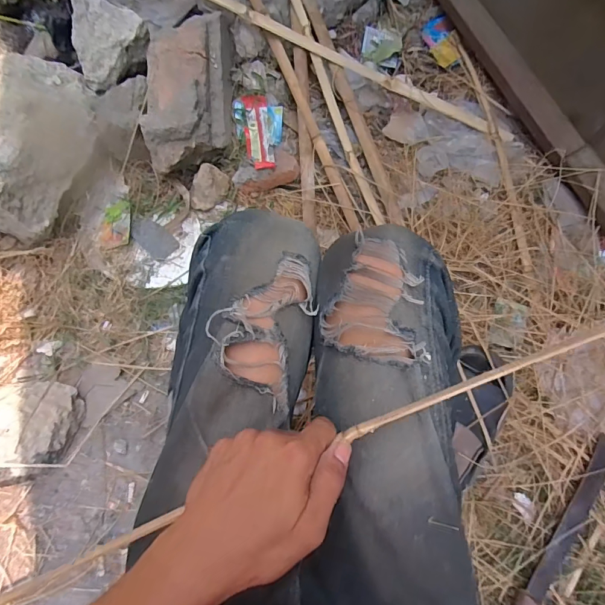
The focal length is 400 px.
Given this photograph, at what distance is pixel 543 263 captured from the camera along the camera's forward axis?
2.578 ft

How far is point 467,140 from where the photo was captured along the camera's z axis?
0.86 metres

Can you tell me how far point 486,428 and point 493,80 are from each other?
2.508 ft

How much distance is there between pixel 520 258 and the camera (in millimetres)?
804

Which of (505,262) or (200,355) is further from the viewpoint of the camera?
(505,262)

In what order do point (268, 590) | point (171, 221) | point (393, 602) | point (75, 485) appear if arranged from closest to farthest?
point (393, 602)
point (268, 590)
point (75, 485)
point (171, 221)

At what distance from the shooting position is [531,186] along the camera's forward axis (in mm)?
821

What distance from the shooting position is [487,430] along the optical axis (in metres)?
0.66

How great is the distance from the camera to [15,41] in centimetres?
91.8

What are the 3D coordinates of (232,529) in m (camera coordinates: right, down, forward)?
(-0.045, 0.146, 0.258)

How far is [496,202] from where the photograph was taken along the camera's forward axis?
83.6 centimetres

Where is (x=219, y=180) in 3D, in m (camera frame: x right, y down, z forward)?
(-0.176, -0.260, 0.856)

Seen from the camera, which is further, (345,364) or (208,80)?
(208,80)

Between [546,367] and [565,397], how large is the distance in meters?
0.06

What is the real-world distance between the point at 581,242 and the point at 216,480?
814 mm

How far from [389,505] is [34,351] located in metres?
0.77

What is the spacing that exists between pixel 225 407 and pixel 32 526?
2.070ft

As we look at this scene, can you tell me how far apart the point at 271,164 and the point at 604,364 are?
0.75m

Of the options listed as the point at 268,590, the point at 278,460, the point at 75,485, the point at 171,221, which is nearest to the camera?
the point at 278,460

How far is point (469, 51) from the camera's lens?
3.060ft

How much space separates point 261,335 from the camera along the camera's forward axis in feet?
1.16

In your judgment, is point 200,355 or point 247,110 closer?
point 200,355

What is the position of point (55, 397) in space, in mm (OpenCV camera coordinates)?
(-445, 171, 732)
